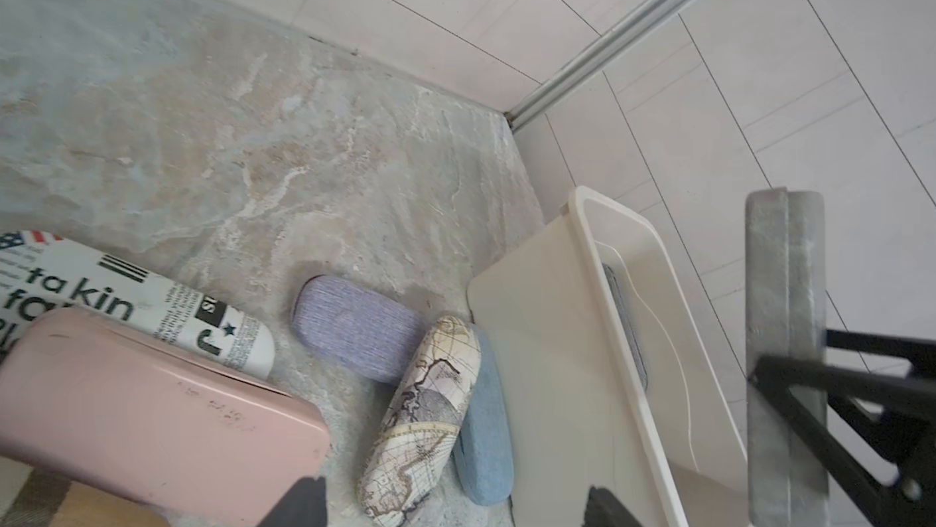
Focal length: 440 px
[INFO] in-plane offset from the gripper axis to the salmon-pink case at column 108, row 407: Left 17.1 cm, down 7.8 cm
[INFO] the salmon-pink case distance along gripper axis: 9.6 cm
